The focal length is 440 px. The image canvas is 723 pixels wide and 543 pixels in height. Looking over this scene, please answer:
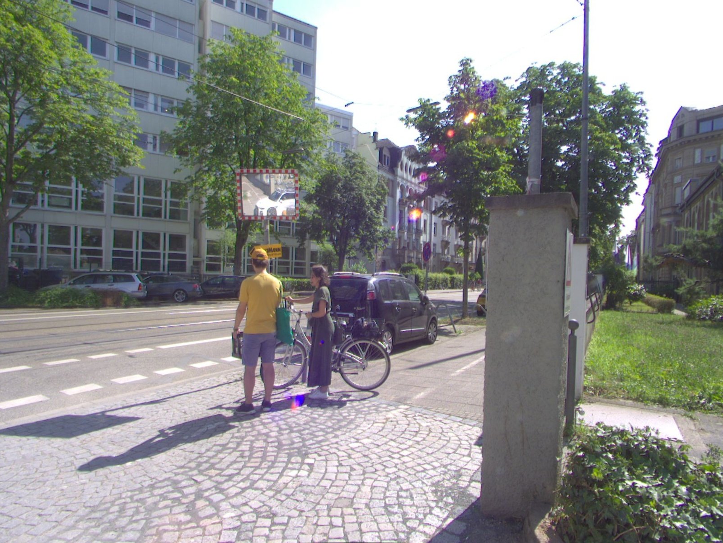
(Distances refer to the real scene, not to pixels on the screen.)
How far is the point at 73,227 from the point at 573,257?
3333cm

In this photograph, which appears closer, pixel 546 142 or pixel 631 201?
pixel 546 142

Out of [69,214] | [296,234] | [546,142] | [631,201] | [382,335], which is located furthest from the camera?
[296,234]

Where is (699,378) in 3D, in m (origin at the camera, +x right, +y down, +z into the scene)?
(4.60, 1.40, 6.11)

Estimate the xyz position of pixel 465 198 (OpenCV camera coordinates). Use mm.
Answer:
(3634, -2456, 15671)

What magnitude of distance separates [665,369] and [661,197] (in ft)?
195

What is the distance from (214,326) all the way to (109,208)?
2248 centimetres

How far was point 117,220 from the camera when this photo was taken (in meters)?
30.4

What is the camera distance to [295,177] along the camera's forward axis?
645 cm

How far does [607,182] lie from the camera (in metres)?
25.4

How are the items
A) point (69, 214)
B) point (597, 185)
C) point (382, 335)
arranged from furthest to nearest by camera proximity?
point (69, 214), point (597, 185), point (382, 335)

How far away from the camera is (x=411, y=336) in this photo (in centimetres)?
1005

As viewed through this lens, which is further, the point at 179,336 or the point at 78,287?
the point at 78,287

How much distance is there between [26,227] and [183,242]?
10.6m

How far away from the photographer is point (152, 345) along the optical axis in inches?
360

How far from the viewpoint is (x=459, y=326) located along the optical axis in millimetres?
15216

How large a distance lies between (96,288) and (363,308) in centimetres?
1512

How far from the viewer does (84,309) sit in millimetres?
17203

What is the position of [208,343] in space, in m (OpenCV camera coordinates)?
(-3.41, 1.53, 9.75)

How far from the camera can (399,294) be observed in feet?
31.4

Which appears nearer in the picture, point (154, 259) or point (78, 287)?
point (78, 287)

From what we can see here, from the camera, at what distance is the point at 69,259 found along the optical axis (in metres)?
28.9

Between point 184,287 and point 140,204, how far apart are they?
11.7 m
